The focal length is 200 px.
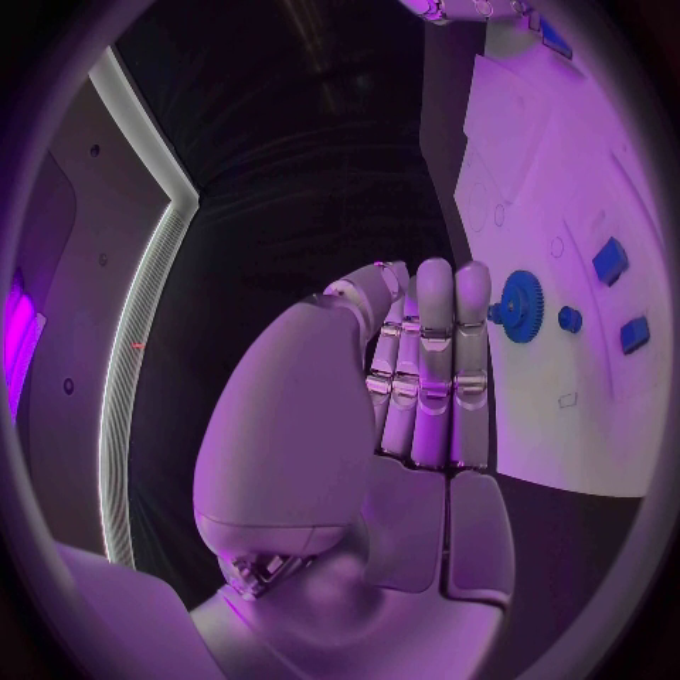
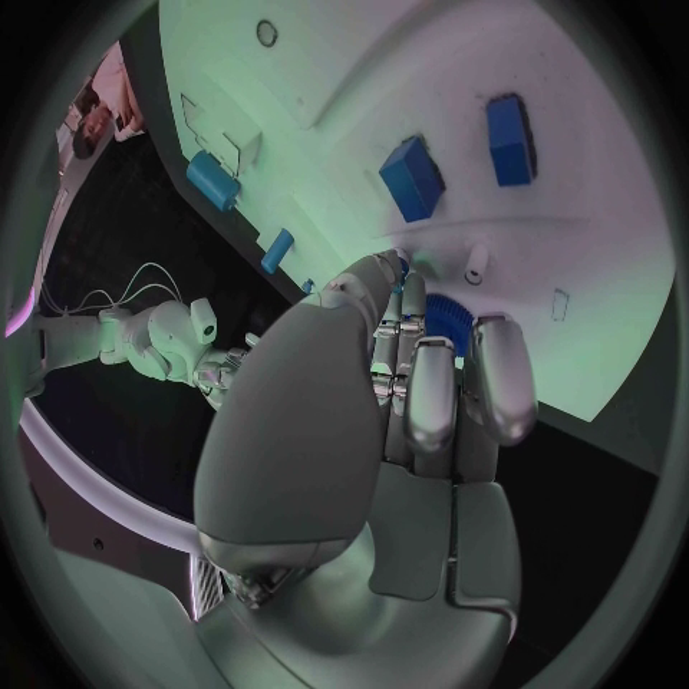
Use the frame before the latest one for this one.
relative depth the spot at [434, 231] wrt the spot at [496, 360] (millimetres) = 484
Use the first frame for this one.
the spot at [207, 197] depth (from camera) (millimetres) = 1277
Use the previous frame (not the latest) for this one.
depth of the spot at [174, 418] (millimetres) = 769
